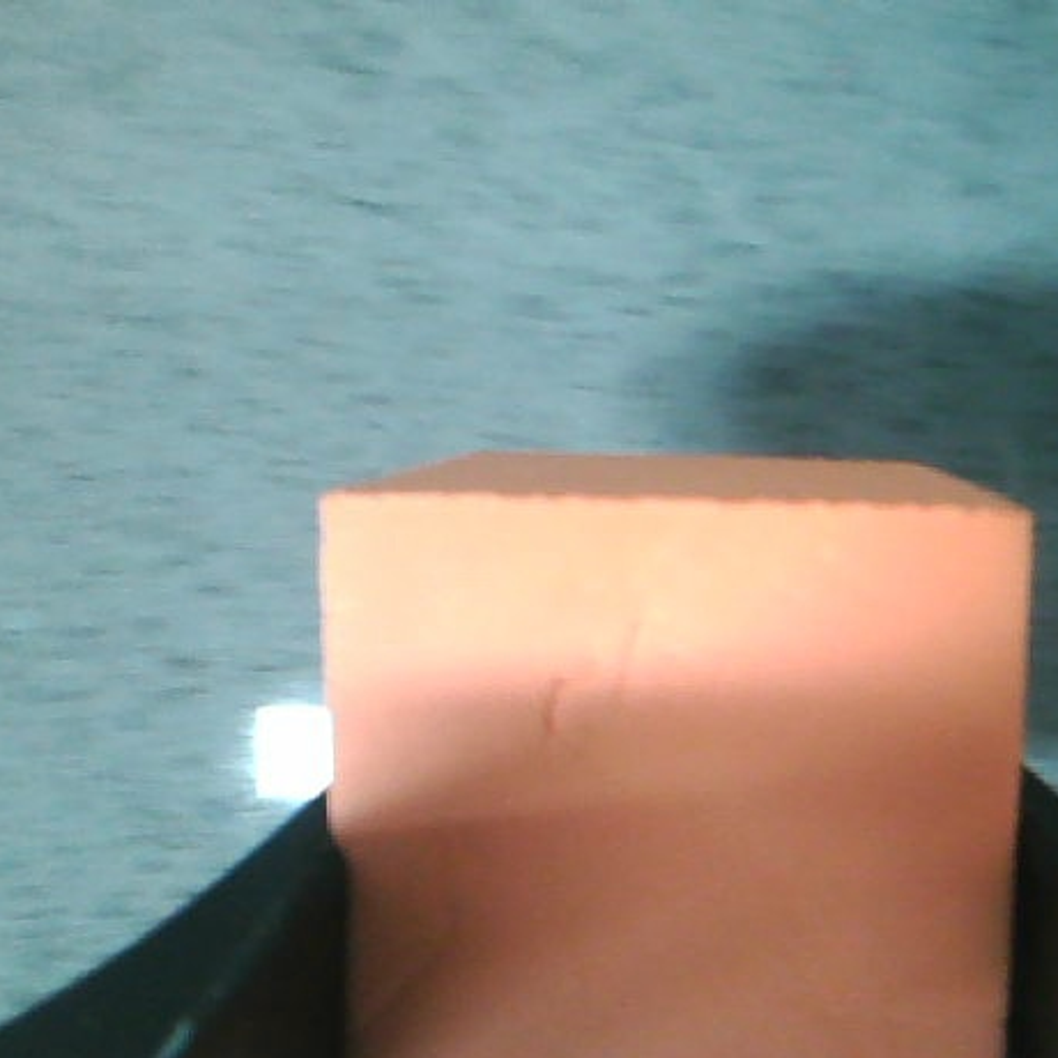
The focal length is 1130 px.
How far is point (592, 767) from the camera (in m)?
0.097
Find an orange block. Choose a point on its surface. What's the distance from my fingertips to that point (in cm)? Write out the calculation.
Where the fingertips would meet: pixel (698, 836), depth ≈ 11.7 cm
Orange block: pixel (679, 714), depth ≈ 9.6 cm
Ahead = object depth − fingertip depth = 9.6 − 11.7 = -2.1 cm
Right of the fingertips ≈ -0.2 cm
Down from the fingertips ≈ -1.6 cm
Total distance = √(ahead² + right² + down²) = √((-2.1)² + (-0.2)² + (-1.6)²) = 2.6 cm
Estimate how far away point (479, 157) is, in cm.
19.1
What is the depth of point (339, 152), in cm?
19.4
